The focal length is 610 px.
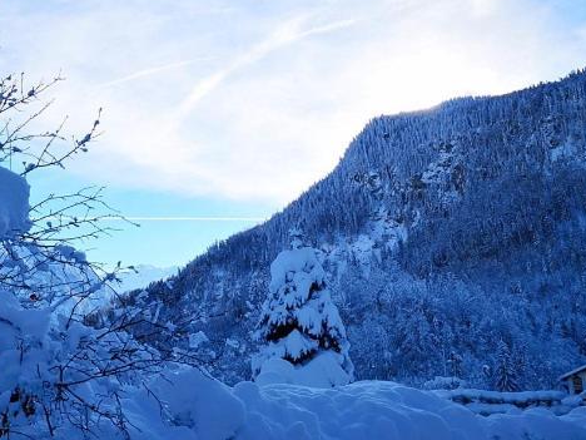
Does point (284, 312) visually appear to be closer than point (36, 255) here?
No

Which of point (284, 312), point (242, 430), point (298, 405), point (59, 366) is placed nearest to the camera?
point (59, 366)

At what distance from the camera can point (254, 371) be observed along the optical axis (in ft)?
82.1

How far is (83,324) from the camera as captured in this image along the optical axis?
4335 millimetres

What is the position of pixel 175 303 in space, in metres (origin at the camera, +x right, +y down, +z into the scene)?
(-1.05, 0.74, 5.41)

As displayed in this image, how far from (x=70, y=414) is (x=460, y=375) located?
69.6 metres

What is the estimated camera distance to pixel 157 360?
4.65 m

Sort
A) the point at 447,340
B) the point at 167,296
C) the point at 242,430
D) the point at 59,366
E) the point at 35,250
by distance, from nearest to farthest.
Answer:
the point at 59,366
the point at 35,250
the point at 167,296
the point at 242,430
the point at 447,340

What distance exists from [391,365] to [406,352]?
339cm

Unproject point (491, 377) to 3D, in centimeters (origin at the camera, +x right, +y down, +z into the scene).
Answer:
(1780, 1432, 6036)

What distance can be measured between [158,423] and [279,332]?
1748cm

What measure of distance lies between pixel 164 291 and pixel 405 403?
4.29 m

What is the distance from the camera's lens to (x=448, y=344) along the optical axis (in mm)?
77941

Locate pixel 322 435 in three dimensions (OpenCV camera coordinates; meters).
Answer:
(0.31, 2.48, 7.39)

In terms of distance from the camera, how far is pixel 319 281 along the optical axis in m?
23.9

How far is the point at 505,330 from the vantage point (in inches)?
3294

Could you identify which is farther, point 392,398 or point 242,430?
point 392,398

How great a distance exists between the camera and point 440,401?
8.53 metres

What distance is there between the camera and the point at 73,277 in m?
4.45

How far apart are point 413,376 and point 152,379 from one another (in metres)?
67.4

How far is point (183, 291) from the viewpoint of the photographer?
20.5 ft

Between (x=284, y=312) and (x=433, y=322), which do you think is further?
(x=433, y=322)

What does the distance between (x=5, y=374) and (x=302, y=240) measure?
22.7 meters
